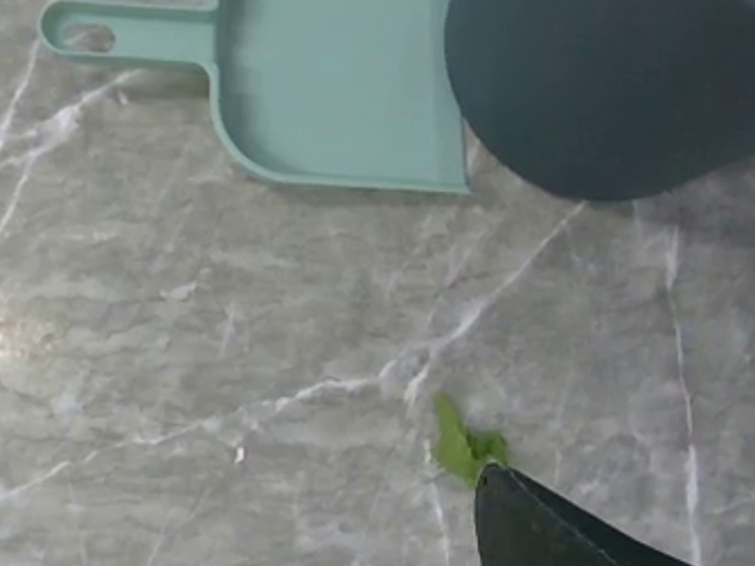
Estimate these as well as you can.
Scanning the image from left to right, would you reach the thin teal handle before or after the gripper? before
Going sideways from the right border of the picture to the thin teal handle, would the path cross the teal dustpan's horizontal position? yes
